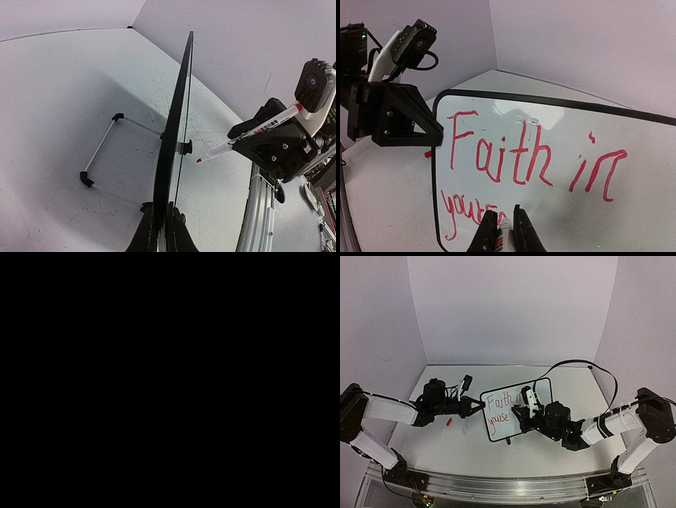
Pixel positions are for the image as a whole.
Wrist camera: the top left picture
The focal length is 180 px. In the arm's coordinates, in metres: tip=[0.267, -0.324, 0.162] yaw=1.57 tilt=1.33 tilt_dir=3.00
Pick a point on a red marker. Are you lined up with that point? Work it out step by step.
Red marker: at (247, 134)
Going straight down, the gripper lands at: (103, 243)
Gap right in the picture ≈ 0.076 m
Gap up in the picture ≈ 0.075 m
Picture right, in the arm's axes = (cos(yaw), sin(yaw)) = (cos(1.57), sin(1.57)) = (0.001, 1.000)
Picture up, in the arm's axes = (-sin(yaw), cos(yaw)) = (-1.000, 0.001)
Move = gap right × picture right + gap up × picture up = 0.076 × (0.001, 1.000) + 0.075 × (-1.000, 0.001) = (-0.075, 0.076) m
Target = tip + move = (0.267, -0.324) + (-0.075, 0.076) = (0.192, -0.248) m
Length of the move = √((-0.075)² + 0.076²) = 0.107 m
Lined up (within 0.02 m)? 0.107 ≥ 0.02, so no
